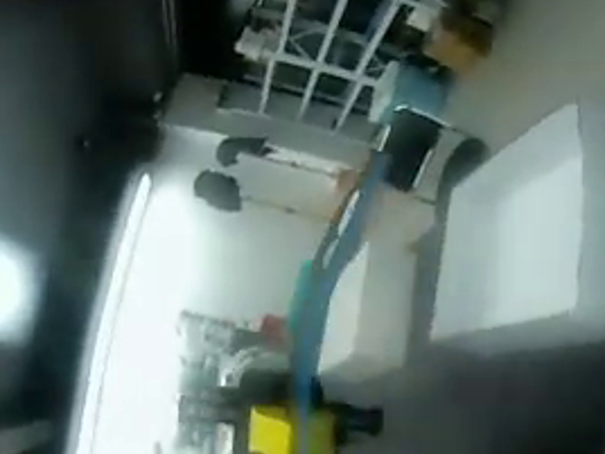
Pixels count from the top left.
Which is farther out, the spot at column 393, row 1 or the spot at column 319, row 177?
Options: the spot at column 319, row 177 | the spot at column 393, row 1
the spot at column 319, row 177
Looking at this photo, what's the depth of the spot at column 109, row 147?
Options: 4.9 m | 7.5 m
4.9 m
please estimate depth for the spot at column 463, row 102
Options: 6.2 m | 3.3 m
3.3 m
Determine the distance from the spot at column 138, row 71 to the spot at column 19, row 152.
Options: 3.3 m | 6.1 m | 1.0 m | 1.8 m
1.8 m
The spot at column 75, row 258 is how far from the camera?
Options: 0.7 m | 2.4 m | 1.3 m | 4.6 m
4.6 m
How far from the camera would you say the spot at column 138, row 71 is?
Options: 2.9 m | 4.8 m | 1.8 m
4.8 m
